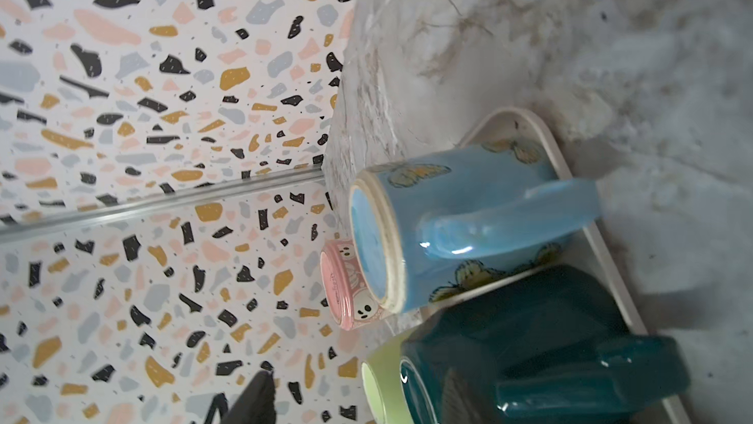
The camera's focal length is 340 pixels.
From the camera, which is not to the right of the other, the handle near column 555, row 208 or the pink mug near column 354, row 308? the pink mug
A tray lid slides in from the camera's right side. Which is hidden first: the dark teal mug near column 538, row 342 or the pink mug near column 354, row 308? the dark teal mug
In a top-to-bottom list of what's in the photo, would the blue mug near column 463, row 216 be placed after the pink mug near column 354, row 308? no
Where would you grab the handle, its right or left side, to pull it out toward the nearest side edge of the image? right
Turn the image upside down: which of the pink mug near column 354, row 308 or the handle would now appear lower? the handle
If this photo were turned upside down, which would then appear higher in it: the handle or the dark teal mug near column 538, row 342? the dark teal mug
